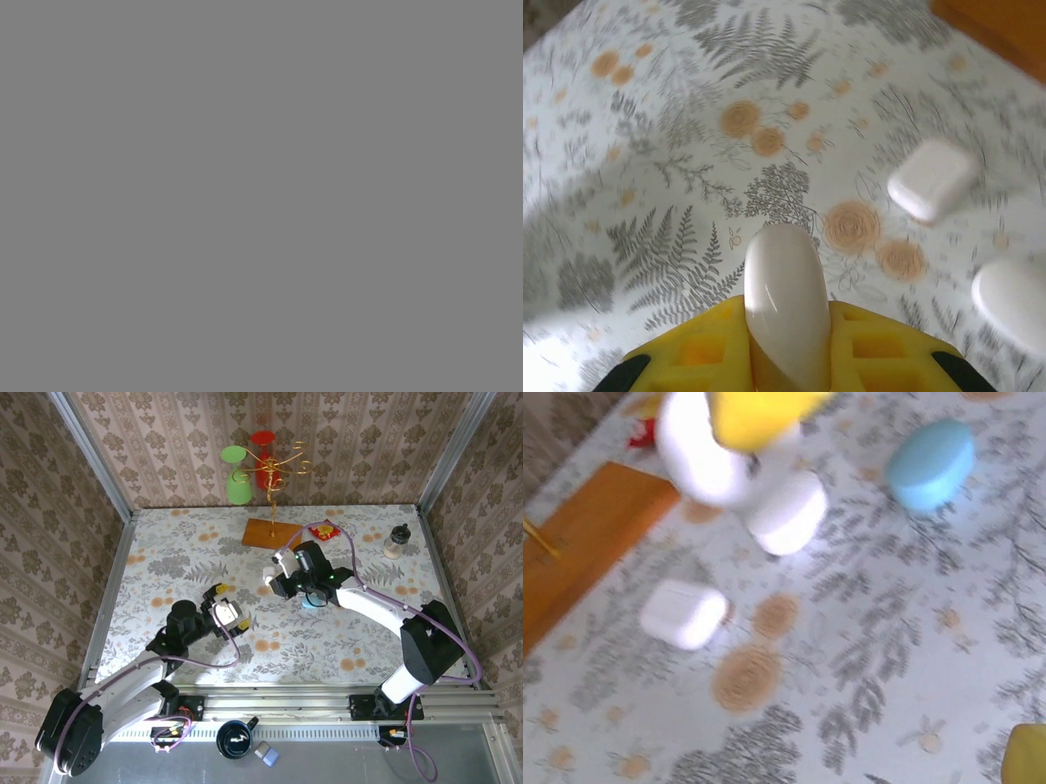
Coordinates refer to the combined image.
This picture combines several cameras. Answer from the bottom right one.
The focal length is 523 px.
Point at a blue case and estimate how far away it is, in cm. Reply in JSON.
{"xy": [930, 466], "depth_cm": 29.3}
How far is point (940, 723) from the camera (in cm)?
22.6
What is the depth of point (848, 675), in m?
0.262
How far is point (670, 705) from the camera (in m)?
0.302
